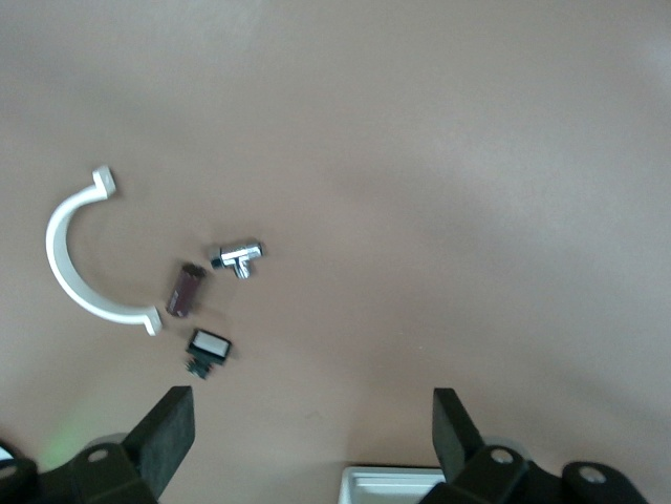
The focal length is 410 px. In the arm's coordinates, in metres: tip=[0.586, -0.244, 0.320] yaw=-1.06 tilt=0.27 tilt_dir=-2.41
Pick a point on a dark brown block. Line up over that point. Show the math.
Dark brown block: pixel (187, 289)
Spot straight below the gripper: (312, 214)
Offset right in the picture ≈ -0.147 m
Offset up in the picture ≈ -0.079 m
Picture right, in the arm's axes = (cos(yaw), sin(yaw)) = (cos(-1.06), sin(-1.06)) = (0.489, -0.872)
Picture up, in the arm's axes = (-sin(yaw), cos(yaw)) = (0.872, 0.489)
Move = offset right × picture right + offset up × picture up = -0.147 × (0.489, -0.872) + (-0.079) × (0.872, 0.489) = (-0.141, 0.090) m
Goal = tip + move = (0.586, -0.244) + (-0.141, 0.090) = (0.445, -0.154) m
Length of the move = √((-0.141)² + 0.090²) = 0.167 m
Lined up before the move (within 0.02 m)? 0.167 ≥ 0.02, so no
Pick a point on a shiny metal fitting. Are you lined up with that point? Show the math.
Shiny metal fitting: pixel (240, 255)
Spot straight below the gripper: (312, 214)
Offset right in the picture ≈ -0.083 m
Offset up in the picture ≈ -0.042 m
Picture right, in the arm's axes = (cos(yaw), sin(yaw)) = (cos(-1.06), sin(-1.06)) = (0.489, -0.872)
Picture up, in the arm's axes = (-sin(yaw), cos(yaw)) = (0.872, 0.489)
Move = offset right × picture right + offset up × picture up = -0.083 × (0.489, -0.872) + (-0.042) × (0.872, 0.489) = (-0.077, 0.052) m
Goal = tip + move = (0.586, -0.244) + (-0.077, 0.052) = (0.509, -0.192) m
Length of the move = √((-0.077)² + 0.052²) = 0.093 m
Lined up (within 0.02 m)? 0.093 ≥ 0.02, so no
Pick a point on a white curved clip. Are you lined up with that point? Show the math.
White curved clip: pixel (60, 257)
Spot straight below the gripper: (312, 214)
Offset right in the picture ≈ -0.290 m
Offset up in the picture ≈ -0.039 m
Picture right, in the arm's axes = (cos(yaw), sin(yaw)) = (cos(-1.06), sin(-1.06)) = (0.489, -0.872)
Picture up, in the arm's axes = (-sin(yaw), cos(yaw)) = (0.872, 0.489)
Move = offset right × picture right + offset up × picture up = -0.290 × (0.489, -0.872) + (-0.039) × (0.872, 0.489) = (-0.176, 0.234) m
Goal = tip + move = (0.586, -0.244) + (-0.176, 0.234) = (0.410, -0.010) m
Length of the move = √((-0.176)² + 0.234²) = 0.293 m
Lined up (within 0.02 m)? 0.293 ≥ 0.02, so no
